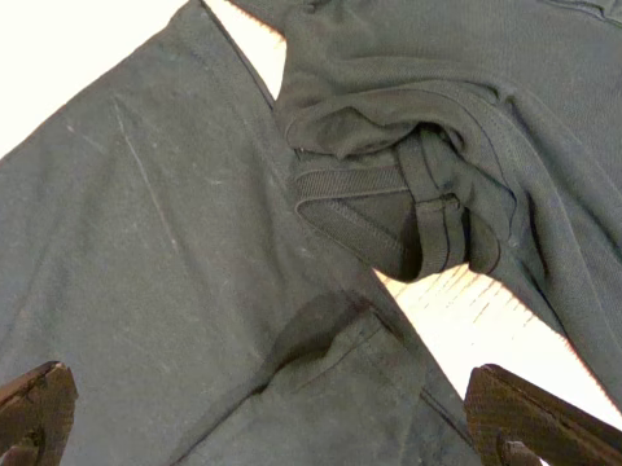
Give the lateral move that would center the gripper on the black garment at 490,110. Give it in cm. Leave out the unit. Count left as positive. -10.3
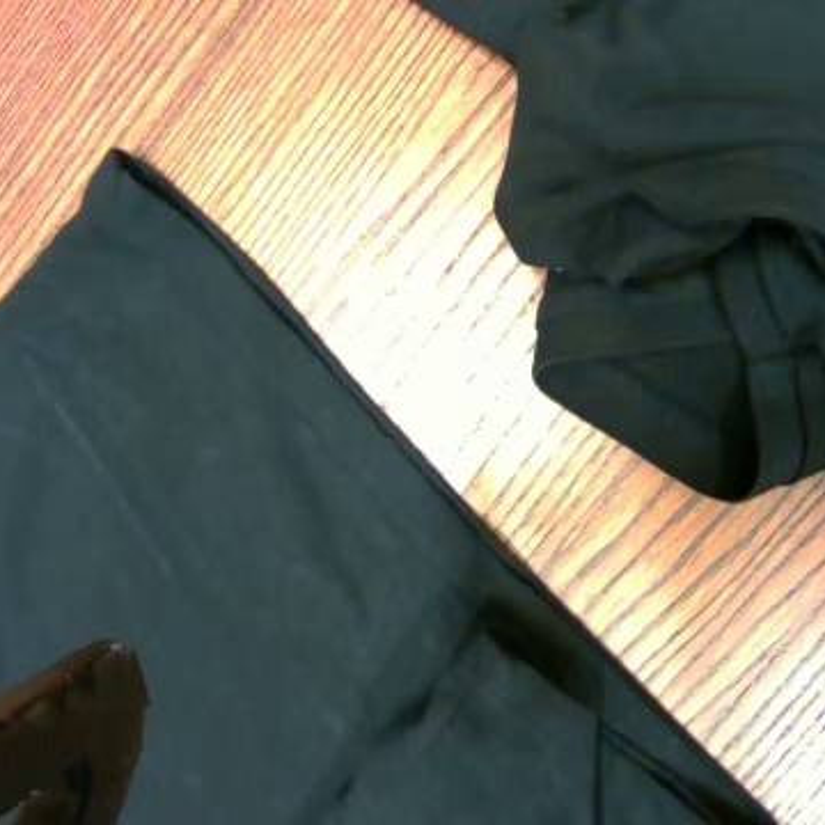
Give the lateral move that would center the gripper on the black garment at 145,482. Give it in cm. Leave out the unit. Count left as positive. +12.2
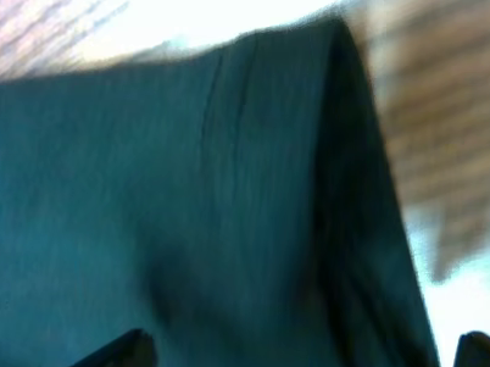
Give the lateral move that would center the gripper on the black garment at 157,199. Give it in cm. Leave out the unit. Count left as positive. +3.8
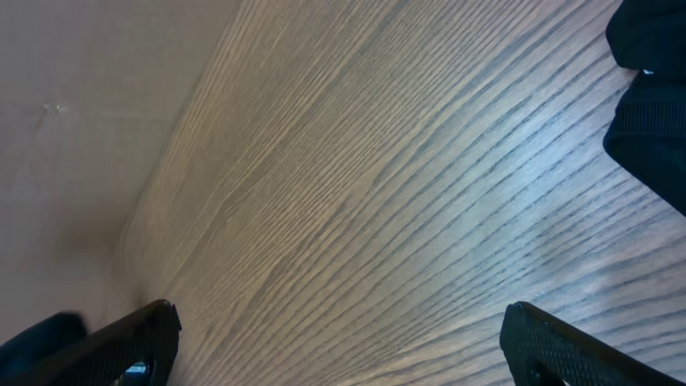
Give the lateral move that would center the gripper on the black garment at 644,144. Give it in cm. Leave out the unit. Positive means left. -14.2
